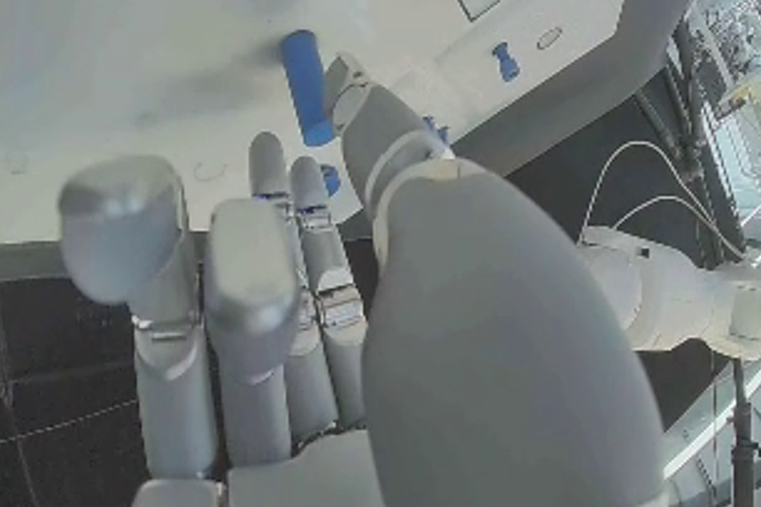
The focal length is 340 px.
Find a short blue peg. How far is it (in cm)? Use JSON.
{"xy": [304, 88], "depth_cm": 12.8}
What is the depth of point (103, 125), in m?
0.122
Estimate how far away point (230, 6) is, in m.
0.115
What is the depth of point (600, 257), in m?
0.326
